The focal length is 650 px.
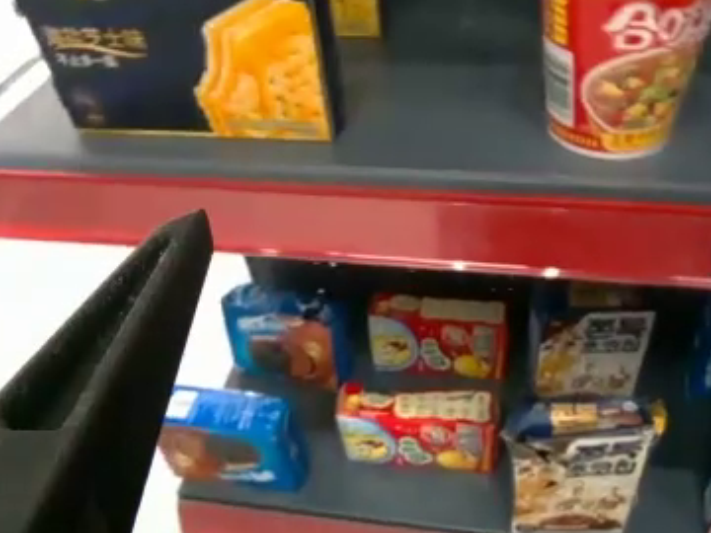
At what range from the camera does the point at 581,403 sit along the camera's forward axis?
1.688 ft

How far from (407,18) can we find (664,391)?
479 millimetres

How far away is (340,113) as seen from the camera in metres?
0.37

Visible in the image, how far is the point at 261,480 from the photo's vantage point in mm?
652

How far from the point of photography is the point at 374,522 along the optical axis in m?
0.62

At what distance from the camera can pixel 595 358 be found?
0.61 m

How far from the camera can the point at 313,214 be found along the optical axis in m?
0.34

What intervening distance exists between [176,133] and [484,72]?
0.628 feet

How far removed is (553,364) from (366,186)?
0.37 metres

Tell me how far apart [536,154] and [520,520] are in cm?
37.6

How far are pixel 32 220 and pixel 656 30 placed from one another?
0.35 meters

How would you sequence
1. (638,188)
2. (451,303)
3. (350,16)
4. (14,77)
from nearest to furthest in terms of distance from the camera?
(638,188)
(350,16)
(451,303)
(14,77)

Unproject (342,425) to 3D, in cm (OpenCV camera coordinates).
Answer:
(-1.2, 15.6, 63.6)

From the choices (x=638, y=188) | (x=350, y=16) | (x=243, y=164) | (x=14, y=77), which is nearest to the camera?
(x=638, y=188)

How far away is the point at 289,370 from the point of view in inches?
29.13

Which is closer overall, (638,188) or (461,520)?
(638,188)

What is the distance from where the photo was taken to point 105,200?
377 millimetres

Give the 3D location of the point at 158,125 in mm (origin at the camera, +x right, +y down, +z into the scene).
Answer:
(-112, -81, 384)

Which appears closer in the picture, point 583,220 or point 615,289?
point 583,220

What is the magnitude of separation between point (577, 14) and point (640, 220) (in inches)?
3.89

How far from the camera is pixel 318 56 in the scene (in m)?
0.33

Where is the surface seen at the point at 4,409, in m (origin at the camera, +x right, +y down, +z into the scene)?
(-0.044, 0.018, 0.084)

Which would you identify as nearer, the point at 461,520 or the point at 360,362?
the point at 461,520
